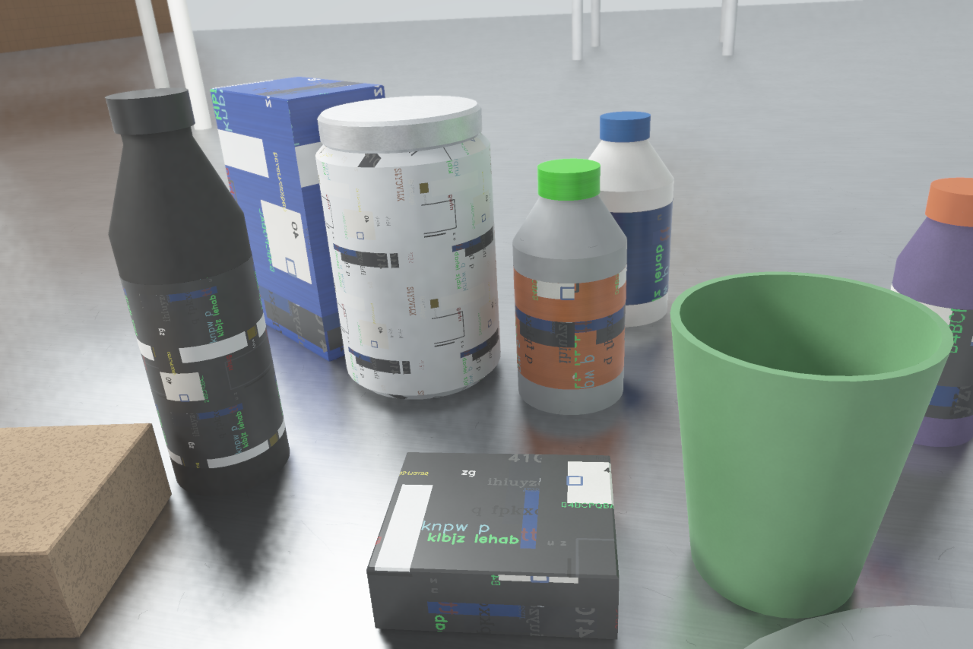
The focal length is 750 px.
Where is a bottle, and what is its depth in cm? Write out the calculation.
Pixel: (193, 299)
Endpoints: (139, 90), (247, 488)
Span in the image = √((247 - 139)² + (488 - 90)²) = 412 px
True span ≈ 17.4 cm
Distance = focal length · true span / span in the image = 750 · 17.4 / 412 = 31.7 cm
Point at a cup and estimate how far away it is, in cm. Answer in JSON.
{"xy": [793, 436], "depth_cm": 21.7}
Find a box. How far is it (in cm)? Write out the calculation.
Pixel: (499, 546)
Endpoints: (375, 542), (616, 547)
Span in the image = √((616 - 375)² + (547 - 542)²) = 241 px
True span ≈ 8.3 cm
Distance = focal length · true span / span in the image = 750 · 8.3 / 241 = 25.8 cm
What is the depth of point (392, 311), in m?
0.378
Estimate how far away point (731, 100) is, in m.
1.245
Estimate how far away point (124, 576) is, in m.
0.293
